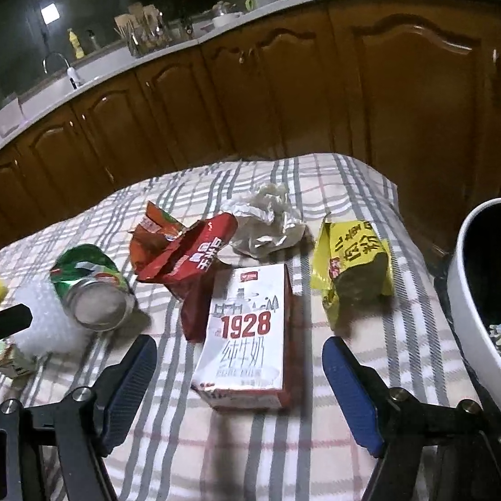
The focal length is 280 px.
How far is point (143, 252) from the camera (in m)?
0.245
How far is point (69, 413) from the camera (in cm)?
6.4
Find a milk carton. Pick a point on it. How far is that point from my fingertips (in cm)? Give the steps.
Where the fingertips would meet: at (239, 340), depth ≈ 12.9 cm
Milk carton: at (247, 339), depth ≈ 14.1 cm
Forward = object depth − fingertip depth = 14.1 − 12.9 = 1.2 cm
Right of the fingertips ≈ 0.4 cm
Down from the fingertips ≈ 0.3 cm
Total distance = √(forward² + right² + down²) = √(1.2² + 0.4² + 0.3²) = 1.3 cm
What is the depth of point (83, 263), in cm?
22.1
